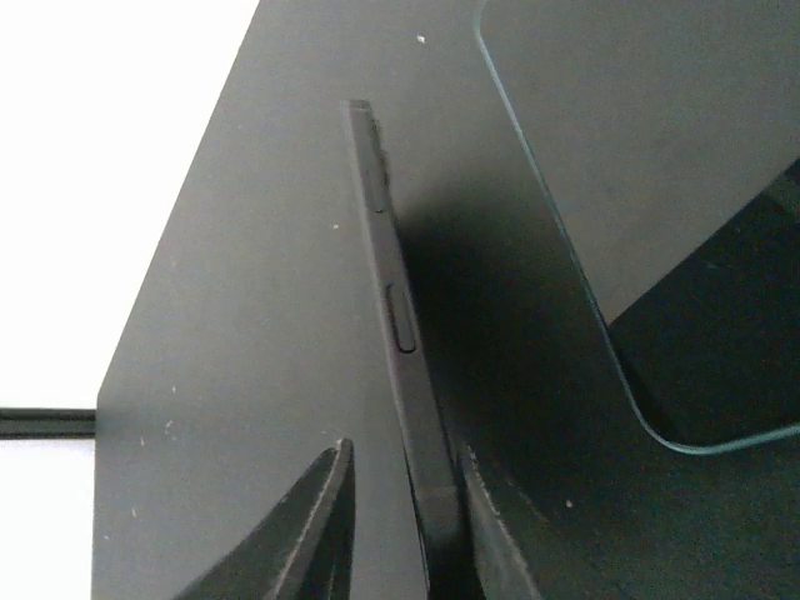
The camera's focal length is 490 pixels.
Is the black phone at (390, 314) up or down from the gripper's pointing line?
Up.
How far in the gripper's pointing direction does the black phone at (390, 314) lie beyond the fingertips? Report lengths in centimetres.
1.7 centimeters.
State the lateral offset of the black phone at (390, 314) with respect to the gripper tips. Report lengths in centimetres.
Left 0.3 centimeters.
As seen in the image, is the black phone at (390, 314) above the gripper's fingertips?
Yes.
